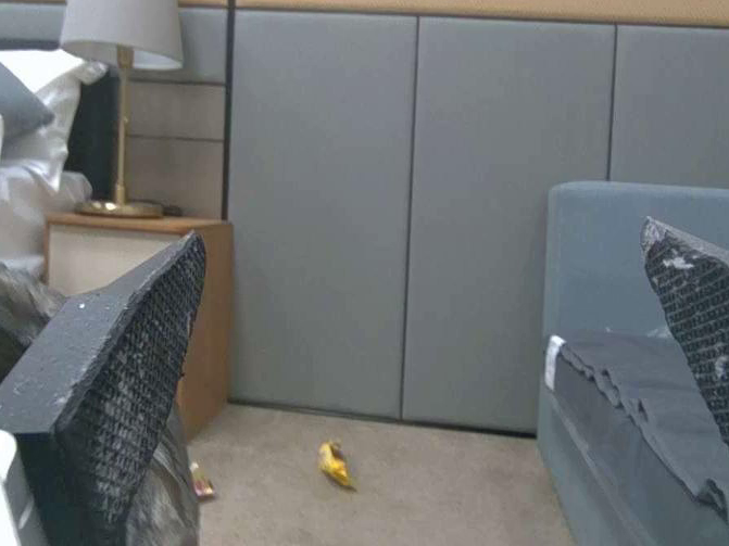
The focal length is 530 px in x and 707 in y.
the surface at x=426, y=432 depth from viewpoint:
1.43m.
distance from camera to the surface at x=650, y=70:
1.25m.
Euclidean the surface at x=603, y=172–the surface at x=241, y=363:
1.04m.
